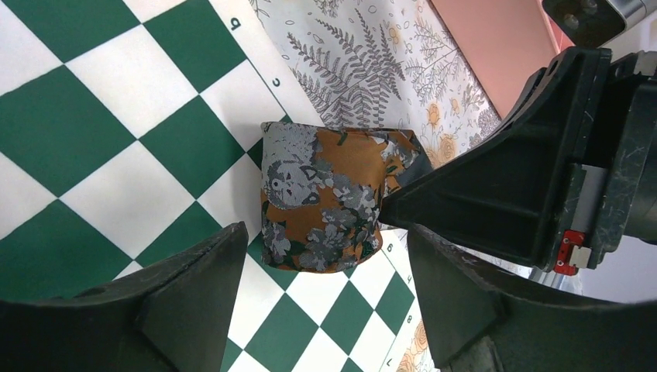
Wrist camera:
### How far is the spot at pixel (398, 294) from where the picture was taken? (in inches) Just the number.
10.5

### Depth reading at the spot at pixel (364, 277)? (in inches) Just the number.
9.4

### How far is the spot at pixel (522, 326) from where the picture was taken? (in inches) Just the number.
2.4

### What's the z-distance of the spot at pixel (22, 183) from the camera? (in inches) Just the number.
4.7

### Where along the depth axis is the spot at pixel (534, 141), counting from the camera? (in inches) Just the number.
6.2

